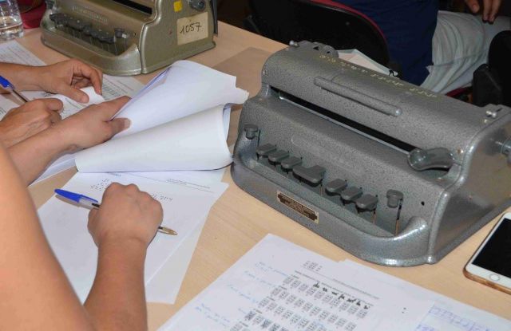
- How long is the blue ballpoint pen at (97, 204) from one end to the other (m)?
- 0.148 m
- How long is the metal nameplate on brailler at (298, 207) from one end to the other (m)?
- 0.054 m
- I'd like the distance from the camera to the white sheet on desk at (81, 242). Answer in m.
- 1.032 m
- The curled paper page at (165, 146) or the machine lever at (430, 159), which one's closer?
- the machine lever
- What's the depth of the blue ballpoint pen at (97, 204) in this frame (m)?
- 1.069 m
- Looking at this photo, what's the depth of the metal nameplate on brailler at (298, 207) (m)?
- 1.056 m
